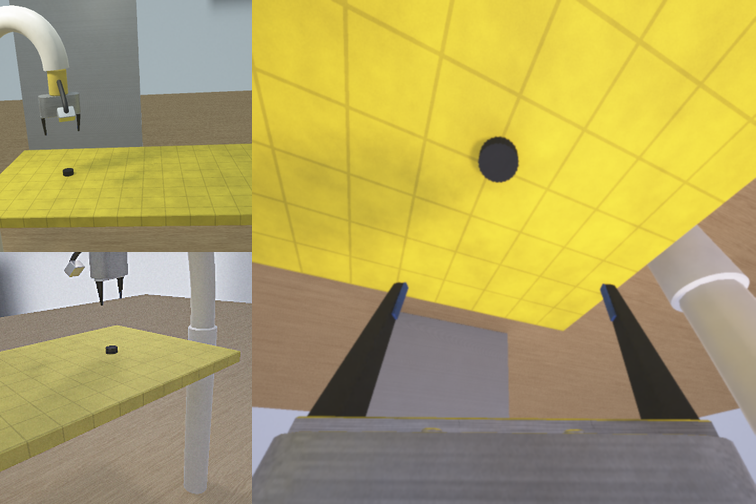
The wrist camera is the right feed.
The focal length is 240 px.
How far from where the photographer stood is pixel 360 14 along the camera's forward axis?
14.4cm

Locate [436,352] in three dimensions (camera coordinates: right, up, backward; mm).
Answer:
(-409, -605, -1431)

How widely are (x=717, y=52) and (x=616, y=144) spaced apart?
7.6 centimetres

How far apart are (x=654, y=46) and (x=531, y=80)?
0.081 metres

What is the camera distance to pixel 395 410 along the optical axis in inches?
46.13

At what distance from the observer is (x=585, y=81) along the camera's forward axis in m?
0.168

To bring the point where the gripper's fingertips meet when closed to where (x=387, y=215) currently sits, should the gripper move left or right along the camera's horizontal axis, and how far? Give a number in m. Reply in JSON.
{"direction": "left", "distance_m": 0.121}

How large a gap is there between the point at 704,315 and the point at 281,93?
1.497ft

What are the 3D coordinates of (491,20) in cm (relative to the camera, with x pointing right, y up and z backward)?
(-0.7, 14.2, -14.6)

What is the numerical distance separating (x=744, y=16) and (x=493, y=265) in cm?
27.5

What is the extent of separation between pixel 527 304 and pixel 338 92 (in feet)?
1.033

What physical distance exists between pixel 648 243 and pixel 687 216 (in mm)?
45

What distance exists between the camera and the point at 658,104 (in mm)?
178

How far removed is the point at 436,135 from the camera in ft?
0.631

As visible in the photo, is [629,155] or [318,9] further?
[629,155]

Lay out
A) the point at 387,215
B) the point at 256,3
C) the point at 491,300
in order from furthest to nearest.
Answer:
the point at 491,300 → the point at 387,215 → the point at 256,3

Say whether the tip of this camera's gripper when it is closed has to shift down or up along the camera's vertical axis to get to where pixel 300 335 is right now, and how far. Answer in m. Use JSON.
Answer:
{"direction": "down", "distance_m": 0.587}

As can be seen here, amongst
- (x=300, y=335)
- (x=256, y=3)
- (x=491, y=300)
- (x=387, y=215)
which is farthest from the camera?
(x=300, y=335)

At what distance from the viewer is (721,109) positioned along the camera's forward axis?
181mm

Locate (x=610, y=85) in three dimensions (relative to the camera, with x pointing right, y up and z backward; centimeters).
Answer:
(7.6, 11.9, -16.9)

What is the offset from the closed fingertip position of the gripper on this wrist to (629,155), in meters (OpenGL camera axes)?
(0.108, 0.099, -0.091)

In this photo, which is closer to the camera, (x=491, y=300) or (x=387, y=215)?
(x=387, y=215)

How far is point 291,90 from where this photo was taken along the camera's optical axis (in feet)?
0.559

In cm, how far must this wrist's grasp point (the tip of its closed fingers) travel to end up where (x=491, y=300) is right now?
24.7

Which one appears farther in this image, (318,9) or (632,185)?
(632,185)

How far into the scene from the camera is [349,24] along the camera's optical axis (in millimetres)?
147

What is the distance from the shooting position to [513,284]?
328mm
